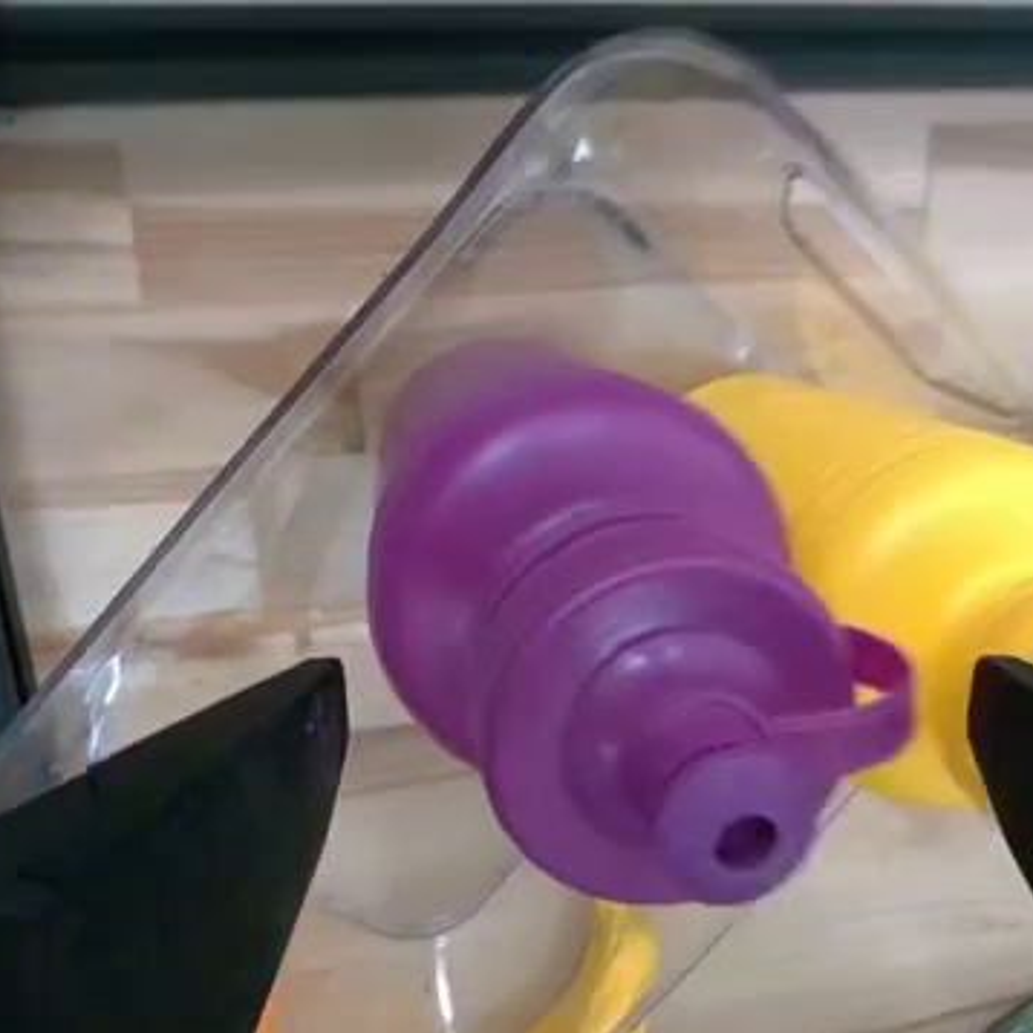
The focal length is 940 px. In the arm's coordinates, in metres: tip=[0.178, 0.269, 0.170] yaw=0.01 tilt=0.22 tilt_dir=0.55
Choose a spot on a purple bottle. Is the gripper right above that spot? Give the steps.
Purple bottle: at (587, 665)
Going straight down, the gripper lands at: (665, 690)
Gap right in the picture ~ -0.010 m
Gap up in the picture ~ 0.004 m
Picture right, in the arm's axes = (cos(yaw), sin(yaw)) = (cos(0.01), sin(0.01)) = (1.000, 0.010)
Picture up, in the arm's axes = (-sin(yaw), cos(yaw)) = (-0.010, 1.000)
Move = gap right * picture right + gap up * picture up = -0.010 * (1.000, 0.010) + 0.004 * (-0.010, 1.000) = (-0.010, 0.004) m
Goal = tip + move = (0.178, 0.269) + (-0.010, 0.004) = (0.168, 0.273) m
Length of the move = sqrt((-0.010)**2 + 0.004**2) = 0.011 m
Lined up (within 0.02 m)? 0.011 < 0.02, so yes
